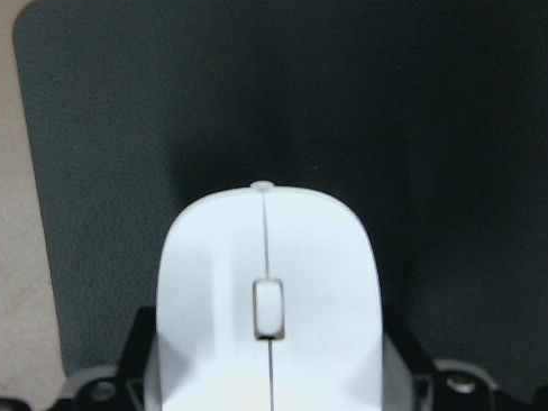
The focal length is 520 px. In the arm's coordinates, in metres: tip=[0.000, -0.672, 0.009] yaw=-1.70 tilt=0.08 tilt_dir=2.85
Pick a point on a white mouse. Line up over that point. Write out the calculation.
White mouse: at (270, 326)
Going straight down, the gripper lands at: (265, 335)
Error right in the picture ≈ -0.001 m
Error up in the picture ≈ 0.020 m
Picture right, in the arm's axes = (cos(yaw), sin(yaw)) = (cos(-1.70), sin(-1.70)) = (-0.129, -0.992)
Picture up, in the arm's axes = (-sin(yaw), cos(yaw)) = (0.992, -0.129)
Move = error right * picture right + error up * picture up = -0.001 * (-0.129, -0.992) + 0.020 * (0.992, -0.129) = (0.020, -0.002) m
Target = tip + move = (0.000, -0.672) + (0.020, -0.002) = (0.020, -0.674) m
Length of the move = sqrt(0.020^2 + (-0.002)^2) = 0.02010 m
Lined up before the move (within 0.02 m)? 0.02010 >= 0.02, so no
